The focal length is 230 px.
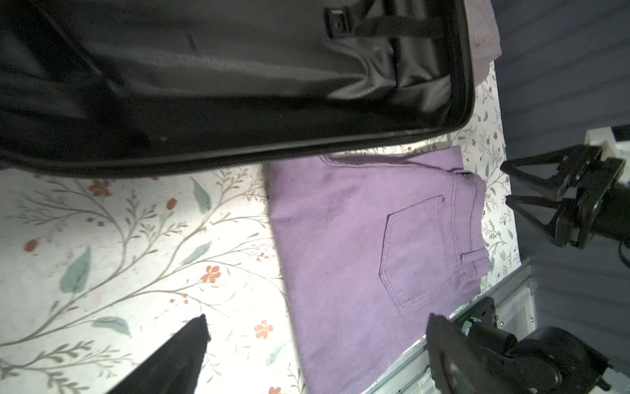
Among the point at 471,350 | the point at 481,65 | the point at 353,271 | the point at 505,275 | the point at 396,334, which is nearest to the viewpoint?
the point at 471,350

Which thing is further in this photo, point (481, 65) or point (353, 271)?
point (481, 65)

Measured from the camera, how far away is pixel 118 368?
0.563 feet

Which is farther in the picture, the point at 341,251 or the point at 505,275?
the point at 505,275

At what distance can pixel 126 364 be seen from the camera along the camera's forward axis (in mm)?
174

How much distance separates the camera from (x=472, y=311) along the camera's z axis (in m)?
0.41

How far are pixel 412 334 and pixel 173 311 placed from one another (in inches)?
10.87

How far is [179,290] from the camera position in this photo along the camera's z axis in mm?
194

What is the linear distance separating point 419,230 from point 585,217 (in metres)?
0.17

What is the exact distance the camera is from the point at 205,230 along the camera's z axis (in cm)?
20.6

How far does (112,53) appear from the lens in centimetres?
16.0

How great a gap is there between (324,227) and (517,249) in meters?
0.53

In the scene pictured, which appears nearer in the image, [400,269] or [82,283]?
[82,283]

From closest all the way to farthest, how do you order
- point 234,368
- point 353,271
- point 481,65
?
point 234,368 → point 353,271 → point 481,65

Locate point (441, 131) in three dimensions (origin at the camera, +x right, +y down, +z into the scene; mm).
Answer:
(121, -58, 218)

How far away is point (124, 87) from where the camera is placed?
0.17 metres

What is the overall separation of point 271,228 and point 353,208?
92 mm

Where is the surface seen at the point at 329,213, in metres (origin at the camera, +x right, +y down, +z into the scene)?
(0.015, 0.017, 0.244)

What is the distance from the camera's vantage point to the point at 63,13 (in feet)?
0.49

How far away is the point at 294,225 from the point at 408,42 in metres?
0.23

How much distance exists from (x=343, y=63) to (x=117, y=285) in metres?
0.28

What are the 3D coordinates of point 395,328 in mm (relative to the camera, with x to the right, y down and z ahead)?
(100, 152, 281)

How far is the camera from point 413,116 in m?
0.26
